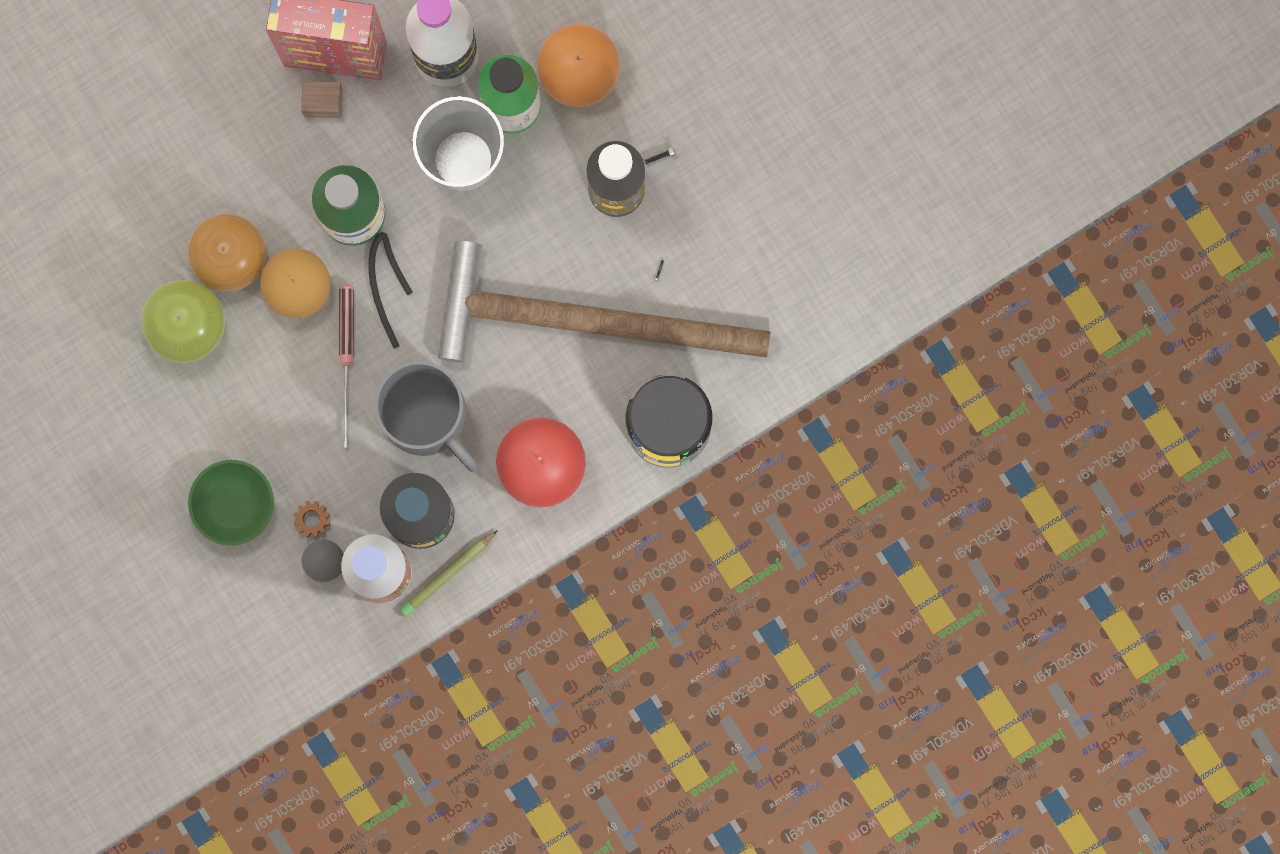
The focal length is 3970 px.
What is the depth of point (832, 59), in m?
3.71
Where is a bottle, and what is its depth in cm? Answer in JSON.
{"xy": [348, 205], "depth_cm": 355.5}
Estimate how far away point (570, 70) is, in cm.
364.0
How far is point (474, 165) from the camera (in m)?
3.70
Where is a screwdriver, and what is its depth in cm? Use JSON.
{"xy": [346, 342], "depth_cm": 367.4}
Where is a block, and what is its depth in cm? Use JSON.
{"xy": [322, 99], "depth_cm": 367.2}
